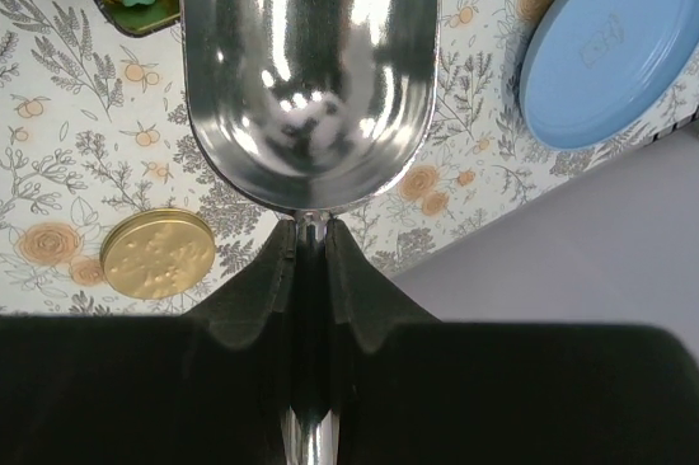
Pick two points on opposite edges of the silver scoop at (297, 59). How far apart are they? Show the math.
Actual size ≈ 6.3 cm
Edge pixels: (184, 59), (435, 59)
Apparent size = 435 - 184 = 251 px
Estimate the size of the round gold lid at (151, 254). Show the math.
Actual size ≈ 8.1 cm
Edge pixels: (102, 267), (212, 240)
Apparent size = √((212 - 102)² + (267 - 240)²) = 113 px
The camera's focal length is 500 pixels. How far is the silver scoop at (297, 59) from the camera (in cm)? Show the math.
Distance from the camera = focal length · actual size / apparent size = 500 · 6.3 / 251 = 12.5 cm
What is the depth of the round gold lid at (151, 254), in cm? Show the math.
Distance from the camera = focal length · actual size / apparent size = 500 · 8.1 / 113 = 35.8 cm
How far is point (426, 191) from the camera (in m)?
0.469
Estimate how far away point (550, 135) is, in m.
0.464
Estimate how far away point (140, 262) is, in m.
0.371
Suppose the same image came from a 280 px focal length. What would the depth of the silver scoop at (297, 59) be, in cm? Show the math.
Distance from the camera = focal length · actual size / apparent size = 280 · 6.3 / 251 = 7.0 cm
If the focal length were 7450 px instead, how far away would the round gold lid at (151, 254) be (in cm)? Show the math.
Distance from the camera = focal length · actual size / apparent size = 7450 · 8.1 / 113 = 534.0 cm
